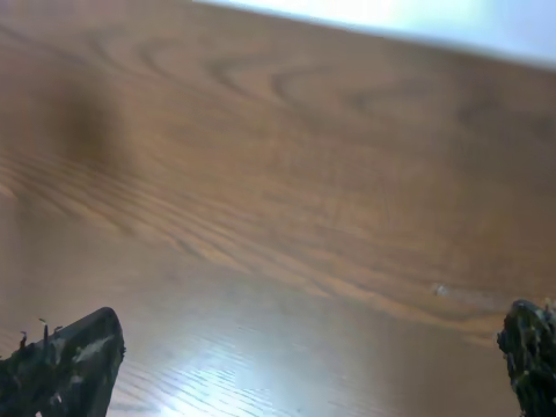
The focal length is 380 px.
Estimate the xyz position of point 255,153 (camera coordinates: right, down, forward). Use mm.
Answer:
(-28, -71, 485)

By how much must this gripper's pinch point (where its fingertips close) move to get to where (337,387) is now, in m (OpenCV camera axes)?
(0.060, 0.165, 0.319)

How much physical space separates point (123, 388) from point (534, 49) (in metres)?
0.642

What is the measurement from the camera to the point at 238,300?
0.453 meters

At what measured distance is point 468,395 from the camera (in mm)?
387

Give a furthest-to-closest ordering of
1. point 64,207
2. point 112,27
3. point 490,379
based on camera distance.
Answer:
point 112,27, point 64,207, point 490,379

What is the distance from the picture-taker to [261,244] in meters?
0.460

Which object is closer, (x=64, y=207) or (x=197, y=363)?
(x=197, y=363)

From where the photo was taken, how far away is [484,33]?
1.425ft

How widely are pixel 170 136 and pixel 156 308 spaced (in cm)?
22.3

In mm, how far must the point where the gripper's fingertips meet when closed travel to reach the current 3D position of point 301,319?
353

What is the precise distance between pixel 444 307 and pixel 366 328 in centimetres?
9.0

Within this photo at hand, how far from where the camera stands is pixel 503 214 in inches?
16.35

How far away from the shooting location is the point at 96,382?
0.087 metres

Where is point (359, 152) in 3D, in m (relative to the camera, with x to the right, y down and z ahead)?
(0.102, -0.070, 0.461)

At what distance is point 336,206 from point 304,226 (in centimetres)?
4.6

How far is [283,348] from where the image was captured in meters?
0.432

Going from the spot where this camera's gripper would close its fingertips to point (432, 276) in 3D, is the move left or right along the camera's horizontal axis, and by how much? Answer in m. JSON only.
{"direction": "right", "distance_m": 0.170}

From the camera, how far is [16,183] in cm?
53.9

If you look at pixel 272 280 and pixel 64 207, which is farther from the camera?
pixel 64 207

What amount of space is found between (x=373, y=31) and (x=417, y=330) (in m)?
0.381

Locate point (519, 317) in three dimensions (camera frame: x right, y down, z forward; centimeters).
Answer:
(5.7, 2.6, 8.4)

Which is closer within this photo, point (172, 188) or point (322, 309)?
point (322, 309)

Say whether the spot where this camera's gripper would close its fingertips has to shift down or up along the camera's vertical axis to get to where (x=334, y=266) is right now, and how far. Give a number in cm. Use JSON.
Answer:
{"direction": "down", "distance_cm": 3.4}

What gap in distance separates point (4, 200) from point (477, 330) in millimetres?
626

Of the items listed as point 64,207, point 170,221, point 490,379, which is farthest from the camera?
point 64,207

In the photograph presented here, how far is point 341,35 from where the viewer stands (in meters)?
0.496
